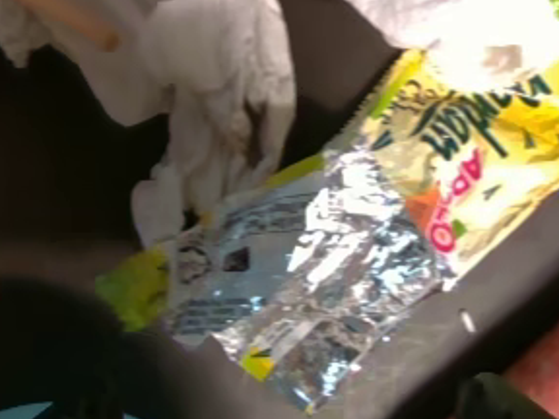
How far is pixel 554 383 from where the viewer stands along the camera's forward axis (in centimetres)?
15.6

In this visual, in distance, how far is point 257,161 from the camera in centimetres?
14.5

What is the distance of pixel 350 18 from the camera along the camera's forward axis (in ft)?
0.554

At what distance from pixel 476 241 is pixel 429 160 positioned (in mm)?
24

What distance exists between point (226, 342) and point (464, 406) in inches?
3.38

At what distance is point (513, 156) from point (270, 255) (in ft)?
0.259

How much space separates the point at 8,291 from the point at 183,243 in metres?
0.090

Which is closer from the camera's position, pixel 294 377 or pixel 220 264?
pixel 220 264

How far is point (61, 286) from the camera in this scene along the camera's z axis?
0.177m

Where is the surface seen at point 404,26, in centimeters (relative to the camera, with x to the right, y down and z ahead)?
(2.8, -4.0, 13.7)

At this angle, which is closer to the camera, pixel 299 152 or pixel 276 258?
pixel 276 258

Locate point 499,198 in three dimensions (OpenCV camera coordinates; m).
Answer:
(0.056, -0.003, 0.161)

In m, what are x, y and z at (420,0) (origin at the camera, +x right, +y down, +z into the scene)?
(0.031, -0.046, 0.137)

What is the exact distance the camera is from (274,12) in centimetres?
15.0

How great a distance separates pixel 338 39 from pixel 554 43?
0.056 metres

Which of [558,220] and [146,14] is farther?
[558,220]

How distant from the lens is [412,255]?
6.13 inches

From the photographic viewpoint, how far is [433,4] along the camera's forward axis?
13.6 centimetres

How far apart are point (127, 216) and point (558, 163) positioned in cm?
11.5

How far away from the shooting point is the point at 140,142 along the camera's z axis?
0.173 m

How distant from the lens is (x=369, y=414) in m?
0.180
